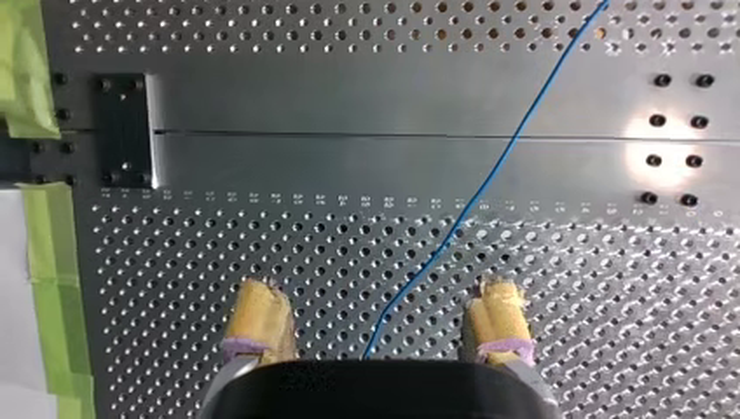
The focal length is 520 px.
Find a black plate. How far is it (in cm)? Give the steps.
Pixel: (126, 131)
Endpoints: (117, 74), (124, 187)
Size in the image = √((124 − 117)² + (187 − 74)²) = 113 px
Actual size ≈ 9.7 cm
Distance = focal length × actual size / size in the image = 520 × 9.7 / 113 = 44.6 cm
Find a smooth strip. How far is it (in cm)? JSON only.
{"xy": [349, 114], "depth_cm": 43.5}
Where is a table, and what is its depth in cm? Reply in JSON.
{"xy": [219, 236], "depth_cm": 47.2}
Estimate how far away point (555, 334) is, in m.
0.45
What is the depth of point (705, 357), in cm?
43.6
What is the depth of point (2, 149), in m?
0.49
